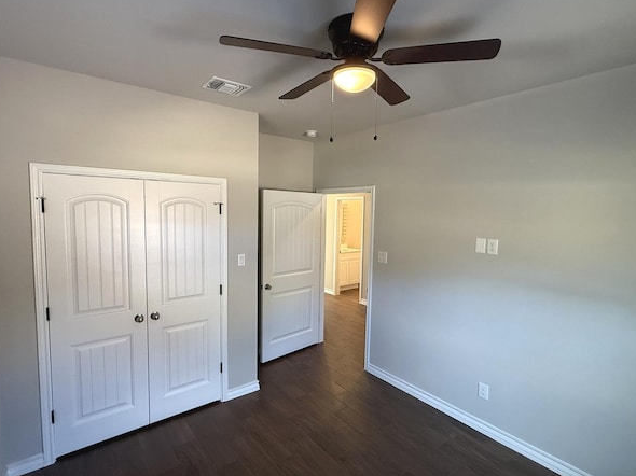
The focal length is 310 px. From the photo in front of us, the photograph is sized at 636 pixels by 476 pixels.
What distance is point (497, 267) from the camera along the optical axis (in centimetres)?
244

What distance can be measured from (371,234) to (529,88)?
5.94 feet

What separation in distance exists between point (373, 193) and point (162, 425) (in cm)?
286

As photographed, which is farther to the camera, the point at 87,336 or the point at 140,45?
the point at 87,336

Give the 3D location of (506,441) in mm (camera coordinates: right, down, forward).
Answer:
(1449, 1563, 2395)

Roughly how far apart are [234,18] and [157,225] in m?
1.60

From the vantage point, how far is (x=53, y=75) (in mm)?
2036

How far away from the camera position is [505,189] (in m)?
2.38

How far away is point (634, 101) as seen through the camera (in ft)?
6.02

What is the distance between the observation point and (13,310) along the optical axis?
6.52ft

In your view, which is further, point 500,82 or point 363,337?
point 363,337

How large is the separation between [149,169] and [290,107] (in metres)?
1.26

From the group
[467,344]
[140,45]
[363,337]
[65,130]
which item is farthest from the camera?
[363,337]

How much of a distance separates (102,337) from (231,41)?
222 cm

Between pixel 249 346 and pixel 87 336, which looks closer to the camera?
pixel 87 336

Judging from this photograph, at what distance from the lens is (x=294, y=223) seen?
12.2 feet

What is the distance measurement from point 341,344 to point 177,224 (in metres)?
2.70

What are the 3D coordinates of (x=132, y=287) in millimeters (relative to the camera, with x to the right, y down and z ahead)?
(-1409, 371, 2373)

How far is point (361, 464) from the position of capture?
86.5 inches

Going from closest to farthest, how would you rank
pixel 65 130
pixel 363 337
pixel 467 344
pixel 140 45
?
pixel 140 45, pixel 65 130, pixel 467 344, pixel 363 337

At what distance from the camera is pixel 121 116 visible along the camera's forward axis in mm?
2272

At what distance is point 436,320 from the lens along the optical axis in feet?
9.31

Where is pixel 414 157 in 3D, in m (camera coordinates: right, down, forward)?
(0.93, -0.77, 2.97)
